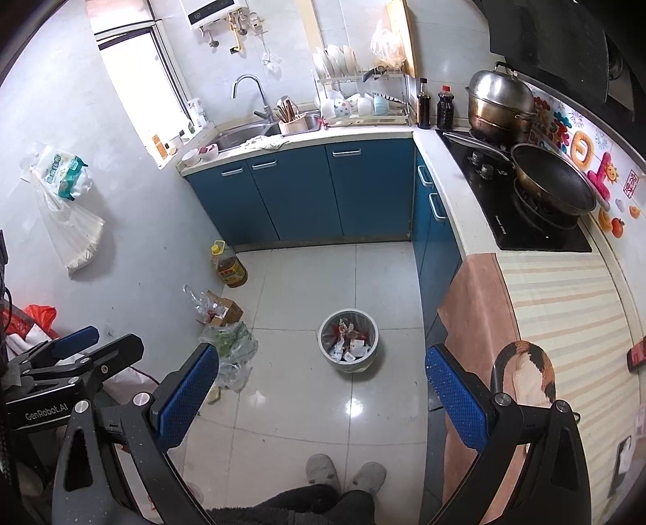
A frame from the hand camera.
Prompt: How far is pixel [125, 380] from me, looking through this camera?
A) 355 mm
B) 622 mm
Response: B) 622 mm

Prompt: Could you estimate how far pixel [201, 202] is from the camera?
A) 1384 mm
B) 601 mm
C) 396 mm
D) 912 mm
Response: A) 1384 mm

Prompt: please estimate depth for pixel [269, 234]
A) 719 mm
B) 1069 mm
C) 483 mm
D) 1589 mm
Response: D) 1589 mm

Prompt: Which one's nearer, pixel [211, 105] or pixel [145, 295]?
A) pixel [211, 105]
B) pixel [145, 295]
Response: B) pixel [145, 295]

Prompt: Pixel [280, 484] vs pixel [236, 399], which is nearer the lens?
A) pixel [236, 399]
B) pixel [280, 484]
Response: B) pixel [280, 484]

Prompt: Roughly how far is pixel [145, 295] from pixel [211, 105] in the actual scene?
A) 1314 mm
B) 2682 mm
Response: A) 1314 mm

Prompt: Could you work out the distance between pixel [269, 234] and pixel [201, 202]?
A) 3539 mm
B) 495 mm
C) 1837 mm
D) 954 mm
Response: B) 495 mm

